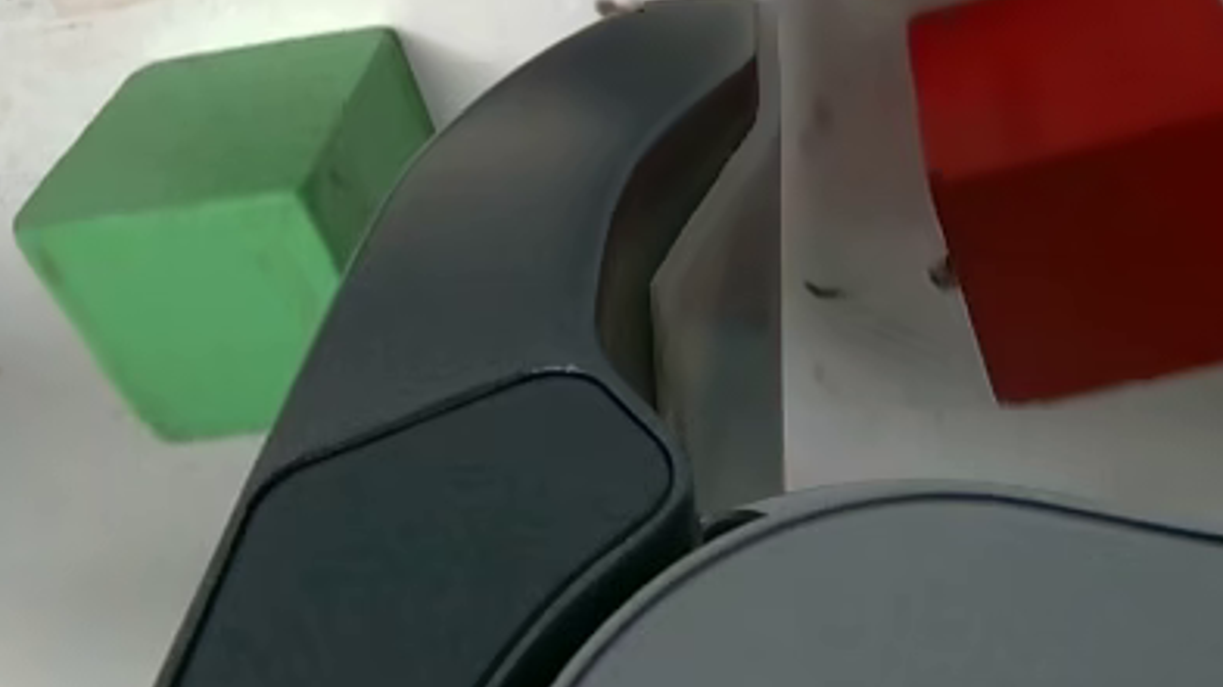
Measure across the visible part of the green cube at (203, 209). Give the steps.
Actual span: about 5.2 cm
Endpoints: (111, 380), (297, 39)
Apparent span = sqrt((297 - 111)^2 + (380 - 39)^2) = 388 px
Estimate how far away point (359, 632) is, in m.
0.064
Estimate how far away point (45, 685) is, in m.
0.270
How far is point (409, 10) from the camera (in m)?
0.168
